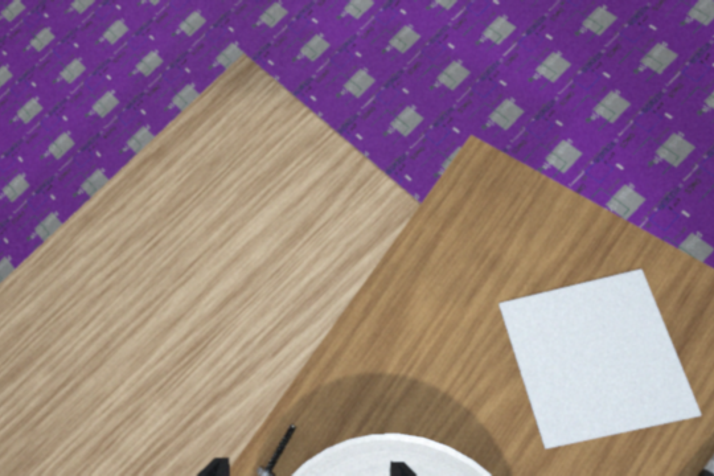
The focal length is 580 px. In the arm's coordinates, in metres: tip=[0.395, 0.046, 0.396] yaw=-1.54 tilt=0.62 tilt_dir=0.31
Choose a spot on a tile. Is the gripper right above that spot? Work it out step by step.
Tile: at (596, 360)
Spot straight below the gripper: (391, 430)
Gap right in the picture ≈ 0.145 m
Gap up in the picture ≈ 0.052 m
Picture right, in the arm's axes = (cos(yaw), sin(yaw)) = (cos(-1.54), sin(-1.54)) = (0.031, -1.000)
Picture up, in the arm's axes = (-sin(yaw), cos(yaw)) = (1.000, 0.031)
Move = gap right × picture right + gap up × picture up = 0.145 × (0.031, -1.000) + 0.052 × (1.000, 0.031) = (0.056, -0.143) m
Target = tip + move = (0.395, 0.046) + (0.056, -0.143) = (0.451, -0.097) m
Length of the move = √(0.056² + (-0.143)²) = 0.154 m
Lined up (within 0.02 m)? 0.154 ≥ 0.02, so no
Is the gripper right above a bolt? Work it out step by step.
Bolt: at (277, 454)
Spot straight below the gripper: (391, 430)
Gap right in the picture ≈ -0.083 m
Gap up in the picture ≈ -0.018 m
Picture right, in the arm's axes = (cos(yaw), sin(yaw)) = (cos(-1.54), sin(-1.54)) = (0.031, -1.000)
Picture up, in the arm's axes = (-sin(yaw), cos(yaw)) = (1.000, 0.031)
Move = gap right × picture right + gap up × picture up = -0.083 × (0.031, -1.000) + (-0.018) × (1.000, 0.031) = (-0.021, 0.082) m
Target = tip + move = (0.395, 0.046) + (-0.021, 0.082) = (0.374, 0.128) m
Length of the move = √((-0.021)² + 0.082²) = 0.085 m
Lined up (within 0.02 m)? 0.085 ≥ 0.02, so no
